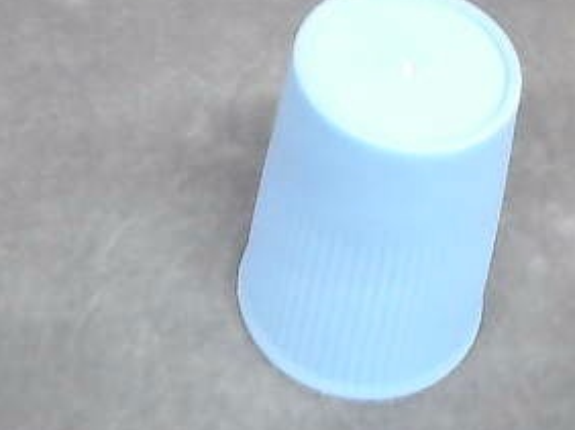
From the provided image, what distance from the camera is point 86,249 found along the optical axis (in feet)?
1.077

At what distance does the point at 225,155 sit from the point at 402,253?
5.03 inches

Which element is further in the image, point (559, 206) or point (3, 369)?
point (559, 206)

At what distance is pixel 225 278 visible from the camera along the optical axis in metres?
0.324

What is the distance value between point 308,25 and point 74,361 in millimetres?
136

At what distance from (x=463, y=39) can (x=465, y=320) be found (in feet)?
0.317

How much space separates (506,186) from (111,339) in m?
0.156

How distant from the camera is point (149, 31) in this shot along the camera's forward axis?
0.389 m

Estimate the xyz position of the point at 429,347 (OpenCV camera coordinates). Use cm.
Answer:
(4.4, 4.1, 28.5)

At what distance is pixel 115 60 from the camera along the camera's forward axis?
14.94 inches

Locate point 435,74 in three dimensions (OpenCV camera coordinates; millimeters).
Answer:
(37, -35, 230)

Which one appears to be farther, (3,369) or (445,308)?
(3,369)

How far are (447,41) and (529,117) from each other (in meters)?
0.148

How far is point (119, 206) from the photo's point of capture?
1.113 feet

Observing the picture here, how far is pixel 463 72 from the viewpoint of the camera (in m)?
0.231

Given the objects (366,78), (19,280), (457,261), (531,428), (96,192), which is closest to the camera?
(366,78)

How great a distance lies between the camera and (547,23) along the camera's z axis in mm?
405

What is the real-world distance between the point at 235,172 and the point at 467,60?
13.5 centimetres

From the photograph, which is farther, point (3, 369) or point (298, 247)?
point (3, 369)

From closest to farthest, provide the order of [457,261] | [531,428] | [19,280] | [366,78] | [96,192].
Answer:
[366,78] → [457,261] → [531,428] → [19,280] → [96,192]

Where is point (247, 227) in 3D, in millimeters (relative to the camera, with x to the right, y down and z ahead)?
(-14, 4, 337)

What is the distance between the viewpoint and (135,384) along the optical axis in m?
0.300

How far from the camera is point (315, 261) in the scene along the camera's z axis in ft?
0.846
